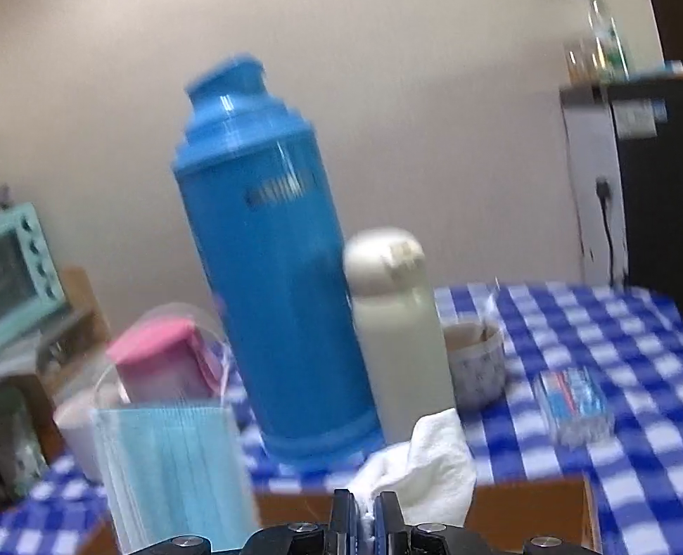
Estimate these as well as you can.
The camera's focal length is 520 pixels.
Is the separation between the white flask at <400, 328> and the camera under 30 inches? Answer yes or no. yes
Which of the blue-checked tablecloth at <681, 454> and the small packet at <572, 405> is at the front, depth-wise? blue-checked tablecloth
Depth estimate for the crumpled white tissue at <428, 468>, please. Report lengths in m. 0.136
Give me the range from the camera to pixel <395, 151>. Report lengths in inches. 43.2
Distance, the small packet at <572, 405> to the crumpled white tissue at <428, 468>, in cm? 30.6
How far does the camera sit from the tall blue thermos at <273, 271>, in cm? 41.1
